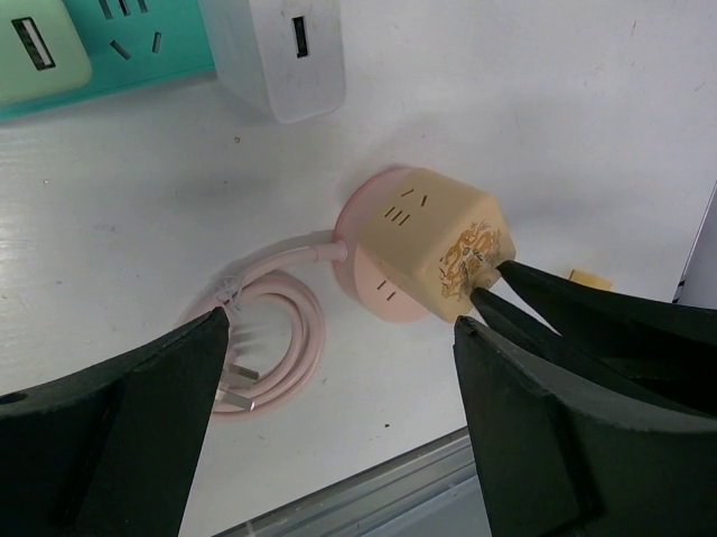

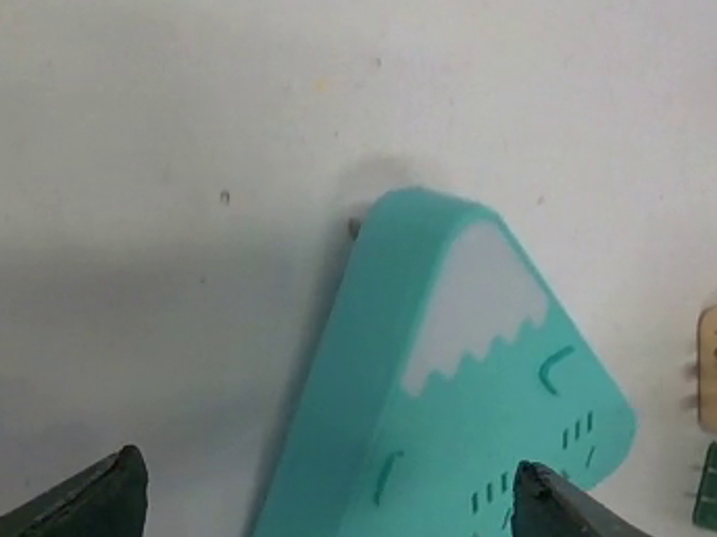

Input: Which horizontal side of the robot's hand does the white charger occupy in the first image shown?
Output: left
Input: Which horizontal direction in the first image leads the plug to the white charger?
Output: right
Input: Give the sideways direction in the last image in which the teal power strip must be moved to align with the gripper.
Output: left
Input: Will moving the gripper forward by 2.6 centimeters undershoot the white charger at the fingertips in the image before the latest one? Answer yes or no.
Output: yes
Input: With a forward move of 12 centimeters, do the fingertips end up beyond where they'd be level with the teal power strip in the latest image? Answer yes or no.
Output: yes
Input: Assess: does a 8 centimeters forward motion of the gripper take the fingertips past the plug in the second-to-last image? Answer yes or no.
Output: yes
